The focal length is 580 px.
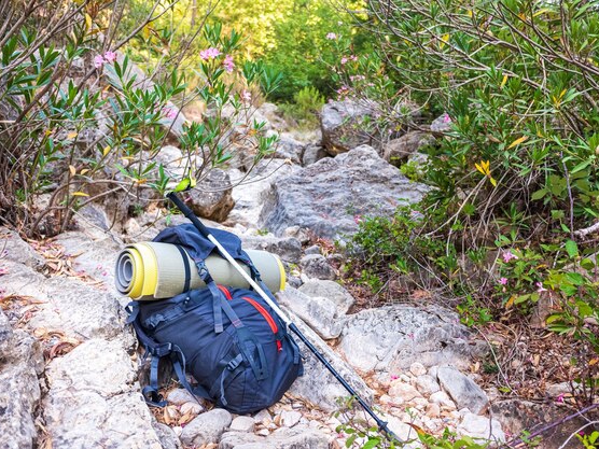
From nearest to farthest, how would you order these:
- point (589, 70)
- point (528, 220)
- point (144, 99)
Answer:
point (589, 70) < point (144, 99) < point (528, 220)

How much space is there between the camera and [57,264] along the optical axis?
3.65 metres

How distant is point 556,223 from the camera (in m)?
4.00

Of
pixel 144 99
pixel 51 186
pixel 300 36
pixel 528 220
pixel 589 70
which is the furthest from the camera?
pixel 300 36

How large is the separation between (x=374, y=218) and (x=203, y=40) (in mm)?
5603

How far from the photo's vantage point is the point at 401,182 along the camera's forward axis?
7073 millimetres

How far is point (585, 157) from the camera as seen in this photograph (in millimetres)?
3202

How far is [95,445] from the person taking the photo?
87.2 inches

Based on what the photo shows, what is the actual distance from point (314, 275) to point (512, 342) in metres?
2.12

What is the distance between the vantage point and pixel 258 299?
3201mm

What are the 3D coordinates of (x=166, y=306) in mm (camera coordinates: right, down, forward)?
(-692, 426, 3019)

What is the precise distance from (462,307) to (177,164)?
526 centimetres

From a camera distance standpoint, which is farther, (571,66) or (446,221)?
(446,221)

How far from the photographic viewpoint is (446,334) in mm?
3785

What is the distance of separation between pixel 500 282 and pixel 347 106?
7.05m

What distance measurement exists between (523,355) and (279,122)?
10.9 metres

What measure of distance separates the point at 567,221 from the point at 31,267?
342cm

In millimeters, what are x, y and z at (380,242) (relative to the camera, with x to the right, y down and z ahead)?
(726, 164, 5138)

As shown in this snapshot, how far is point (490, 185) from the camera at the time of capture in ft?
14.4

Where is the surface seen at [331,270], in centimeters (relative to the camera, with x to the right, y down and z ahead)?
(30, 44, 547)

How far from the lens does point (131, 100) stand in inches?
139

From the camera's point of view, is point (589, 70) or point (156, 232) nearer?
point (589, 70)
